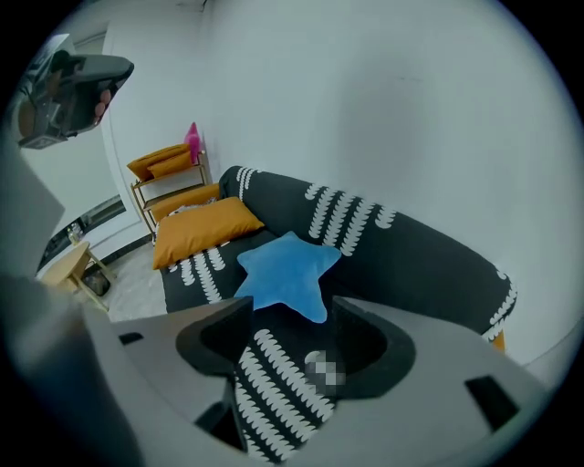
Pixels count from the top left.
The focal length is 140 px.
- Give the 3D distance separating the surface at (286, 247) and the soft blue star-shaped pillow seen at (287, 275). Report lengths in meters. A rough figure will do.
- 0.08 m
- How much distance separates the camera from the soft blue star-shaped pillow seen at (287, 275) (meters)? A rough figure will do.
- 0.34 m
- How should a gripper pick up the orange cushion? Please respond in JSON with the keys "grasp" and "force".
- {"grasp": "pinch the fabric along an edge or corner", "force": "gentle but firm enough to compress the soft filling"}
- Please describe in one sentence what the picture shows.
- A gripper is positioned in front of a blue star-shaped pillow resting on a black couch with white patterned stripes, with orange cushions and a small rack in the background.
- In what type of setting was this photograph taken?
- An indoor living area
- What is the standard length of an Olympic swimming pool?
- 50 metres
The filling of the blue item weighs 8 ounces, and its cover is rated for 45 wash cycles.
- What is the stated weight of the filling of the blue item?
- The filling weighs 8 ounces.
